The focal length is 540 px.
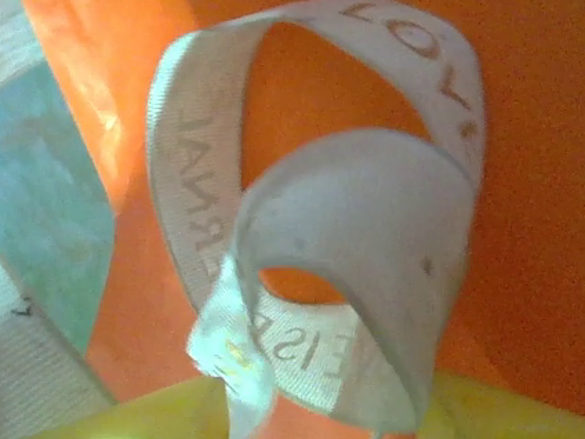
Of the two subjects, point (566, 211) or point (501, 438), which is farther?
point (566, 211)

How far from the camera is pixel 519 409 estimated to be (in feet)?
0.237

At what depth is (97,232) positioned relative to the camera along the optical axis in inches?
9.56

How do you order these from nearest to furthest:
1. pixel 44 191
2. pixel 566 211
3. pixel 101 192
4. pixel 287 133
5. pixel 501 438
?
pixel 501 438 < pixel 566 211 < pixel 287 133 < pixel 101 192 < pixel 44 191

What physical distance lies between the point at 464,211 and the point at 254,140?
55 mm

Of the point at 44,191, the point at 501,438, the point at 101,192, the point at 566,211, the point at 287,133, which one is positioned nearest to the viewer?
the point at 501,438

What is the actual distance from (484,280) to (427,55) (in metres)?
0.048

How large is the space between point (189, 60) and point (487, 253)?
0.072m

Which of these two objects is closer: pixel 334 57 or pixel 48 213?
pixel 334 57

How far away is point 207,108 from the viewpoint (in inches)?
4.67

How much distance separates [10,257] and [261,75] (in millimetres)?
277

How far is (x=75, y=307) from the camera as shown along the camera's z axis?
0.284m

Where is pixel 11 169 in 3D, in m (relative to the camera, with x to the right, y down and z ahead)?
(-0.152, -0.027, 0.293)

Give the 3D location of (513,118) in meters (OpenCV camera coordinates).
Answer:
(0.040, -0.018, 0.095)

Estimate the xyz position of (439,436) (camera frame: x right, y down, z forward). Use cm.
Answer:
(2.1, 3.1, 7.8)

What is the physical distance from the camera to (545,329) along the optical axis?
0.102 m

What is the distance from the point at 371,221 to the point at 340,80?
0.037 meters

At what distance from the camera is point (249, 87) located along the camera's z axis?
12.1 cm

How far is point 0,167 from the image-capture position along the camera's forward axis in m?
0.303

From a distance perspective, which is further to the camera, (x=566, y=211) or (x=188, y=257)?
(x=188, y=257)

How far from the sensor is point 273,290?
0.425 feet

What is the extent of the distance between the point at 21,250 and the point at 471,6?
0.974ft

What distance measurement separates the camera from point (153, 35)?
0.490ft
